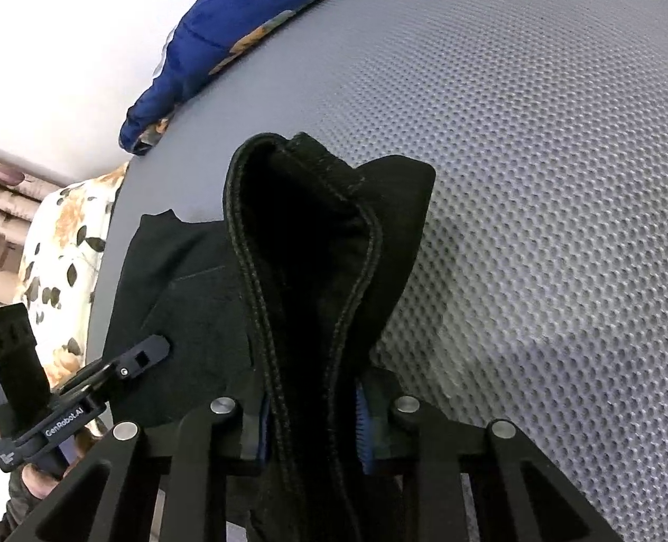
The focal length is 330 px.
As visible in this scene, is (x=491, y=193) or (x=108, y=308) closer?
(x=491, y=193)

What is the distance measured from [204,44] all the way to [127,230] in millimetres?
353

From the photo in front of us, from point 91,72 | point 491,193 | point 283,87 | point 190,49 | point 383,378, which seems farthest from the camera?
point 91,72

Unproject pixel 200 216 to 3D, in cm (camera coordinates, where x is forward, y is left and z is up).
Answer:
(31.9, 14.0, 5.7)

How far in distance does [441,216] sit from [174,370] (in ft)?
0.629

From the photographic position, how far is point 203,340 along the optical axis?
195 millimetres

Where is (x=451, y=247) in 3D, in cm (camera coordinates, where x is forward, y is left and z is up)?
(15.1, -5.7, 1.1)

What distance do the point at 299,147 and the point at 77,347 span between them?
74.1 cm

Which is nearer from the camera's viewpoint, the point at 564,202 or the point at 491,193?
the point at 564,202

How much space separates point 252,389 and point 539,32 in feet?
0.819

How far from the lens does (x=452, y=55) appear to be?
0.176 meters

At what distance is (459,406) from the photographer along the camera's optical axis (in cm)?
12.7

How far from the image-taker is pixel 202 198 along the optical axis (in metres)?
0.328

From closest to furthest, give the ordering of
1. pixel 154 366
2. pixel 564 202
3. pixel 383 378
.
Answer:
pixel 383 378 < pixel 564 202 < pixel 154 366

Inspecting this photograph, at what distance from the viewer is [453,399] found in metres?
0.130

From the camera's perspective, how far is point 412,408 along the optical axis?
78mm

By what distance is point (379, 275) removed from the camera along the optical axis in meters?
0.095

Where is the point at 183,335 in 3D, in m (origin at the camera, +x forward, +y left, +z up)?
(0.200, 0.101, -0.044)

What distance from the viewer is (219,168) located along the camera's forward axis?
1.055 feet

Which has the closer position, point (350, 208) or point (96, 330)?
point (350, 208)

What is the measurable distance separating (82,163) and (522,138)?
113.4 centimetres

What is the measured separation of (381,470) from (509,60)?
217 mm

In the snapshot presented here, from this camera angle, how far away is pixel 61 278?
22.48 inches
